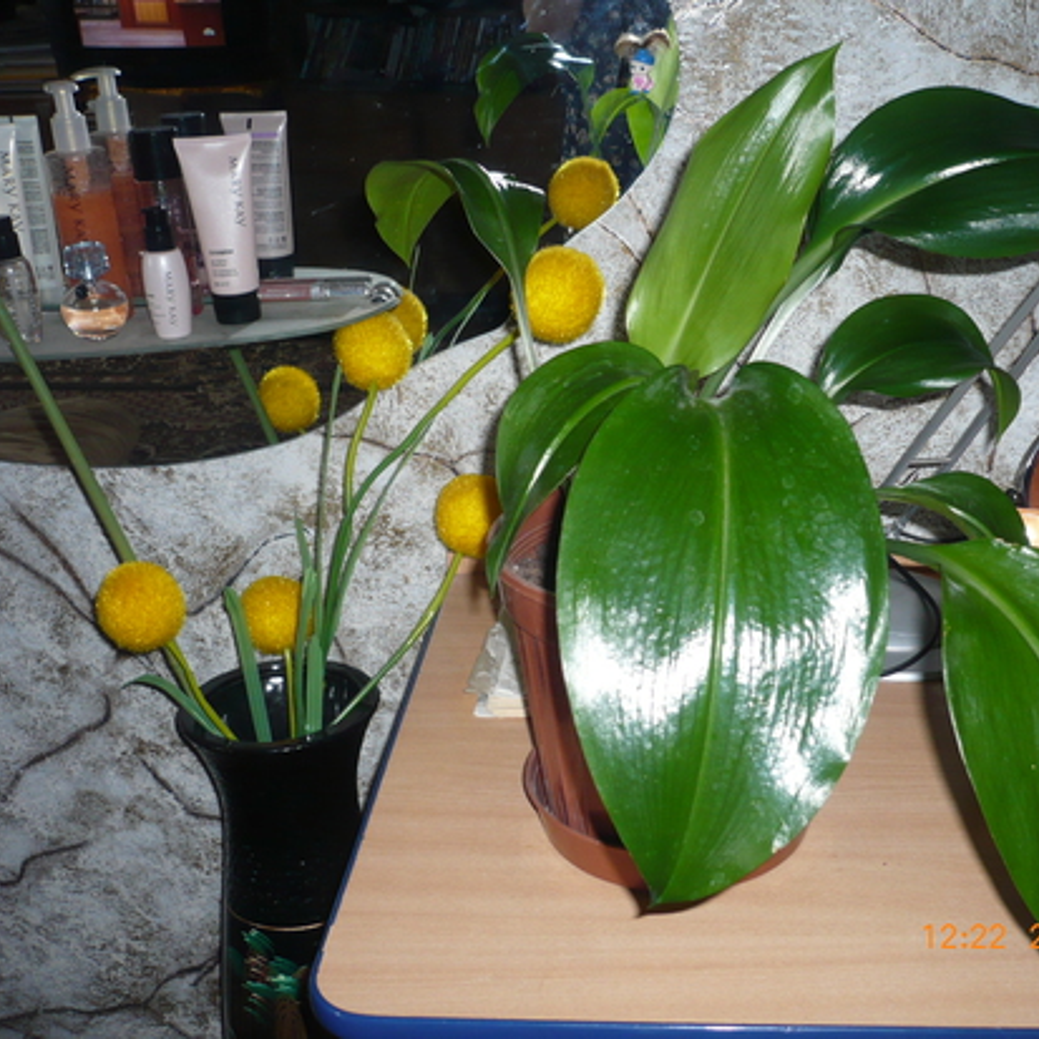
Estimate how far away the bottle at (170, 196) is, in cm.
114.4
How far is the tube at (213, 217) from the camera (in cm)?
112.2
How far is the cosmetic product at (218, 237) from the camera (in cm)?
112.2
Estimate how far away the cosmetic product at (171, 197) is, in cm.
114.4
